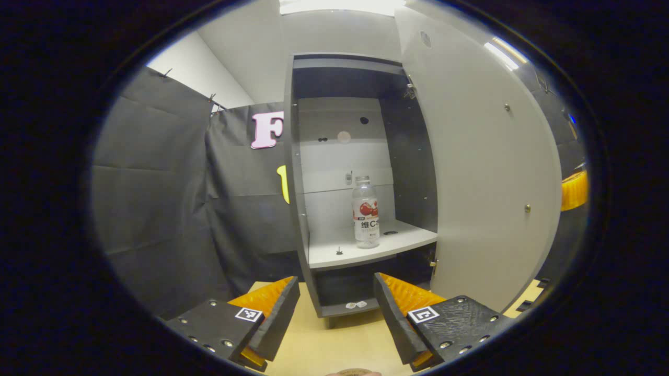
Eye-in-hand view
[INFO] the bottle at pixel x=365, y=211 z distance from camera: 0.41 meters
[INFO] sensor-to-spot at pixel x=334, y=112 distance: 0.63 meters
[INFO] viewer distance to the spot at pixel x=214, y=222: 0.86 meters
[INFO] distance from the spot at pixel x=334, y=112 to the bottle at pixel x=365, y=211: 0.49 meters
[INFO] depth reading for the spot at pixel x=373, y=210: 0.41 meters
[INFO] the spot at pixel x=428, y=179 or the spot at pixel x=265, y=247 farther away: the spot at pixel x=265, y=247
